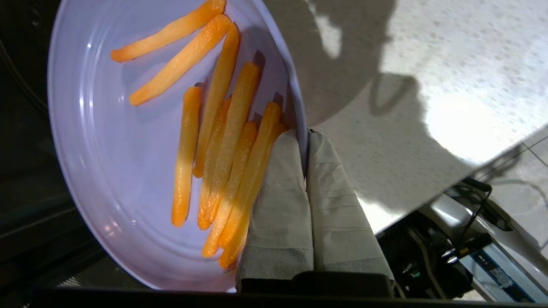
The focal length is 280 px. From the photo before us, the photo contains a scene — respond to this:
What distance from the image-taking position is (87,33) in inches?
6.53

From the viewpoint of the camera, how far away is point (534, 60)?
0.169 metres

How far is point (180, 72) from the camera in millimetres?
155

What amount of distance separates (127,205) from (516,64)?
0.271 meters

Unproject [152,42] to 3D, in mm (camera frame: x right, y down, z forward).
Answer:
(-71, -65, 157)

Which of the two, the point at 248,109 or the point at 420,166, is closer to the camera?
the point at 248,109

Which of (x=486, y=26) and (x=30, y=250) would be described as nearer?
(x=486, y=26)

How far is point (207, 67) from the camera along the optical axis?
0.150 m

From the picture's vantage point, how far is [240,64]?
5.52 inches

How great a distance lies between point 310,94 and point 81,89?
0.538ft

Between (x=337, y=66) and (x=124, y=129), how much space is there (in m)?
0.162

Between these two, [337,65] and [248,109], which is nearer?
[248,109]

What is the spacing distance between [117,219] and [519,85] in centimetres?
27.9

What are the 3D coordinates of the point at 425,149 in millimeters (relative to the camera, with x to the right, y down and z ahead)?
(114, -4, 207)

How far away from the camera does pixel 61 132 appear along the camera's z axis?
179 mm

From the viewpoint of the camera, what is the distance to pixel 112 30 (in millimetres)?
166

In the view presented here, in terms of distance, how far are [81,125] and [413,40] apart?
235 millimetres

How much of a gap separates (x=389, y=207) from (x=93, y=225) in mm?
221

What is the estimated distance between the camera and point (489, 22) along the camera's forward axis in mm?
172

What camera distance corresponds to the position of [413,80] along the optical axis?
0.647 feet

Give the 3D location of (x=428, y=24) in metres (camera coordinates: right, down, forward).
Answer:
(0.103, -0.088, 0.185)
